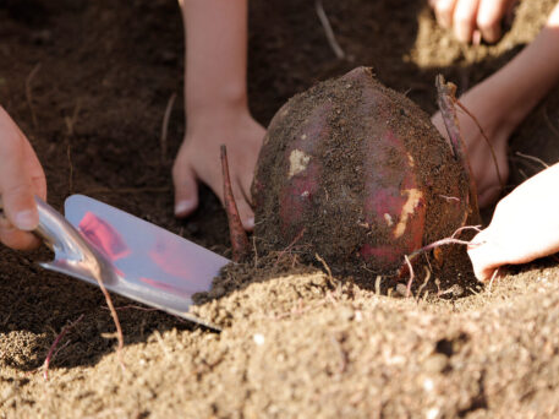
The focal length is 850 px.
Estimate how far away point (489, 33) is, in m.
0.751
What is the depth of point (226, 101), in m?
0.705
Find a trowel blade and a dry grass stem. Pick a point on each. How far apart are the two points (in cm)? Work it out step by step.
Trowel blade: at (141, 256), depth ≈ 51.1 cm
Dry grass stem: at (166, 125), depth ≈ 73.4 cm
Offset in the image plane ≈ 9.8 cm
Depth offset = 73.4 − 51.1 = 22.3 cm
Distance = √(offset in the image plane² + depth offset²) = √(9.8² + 22.3²) = 24.4 cm
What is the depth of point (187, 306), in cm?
49.2
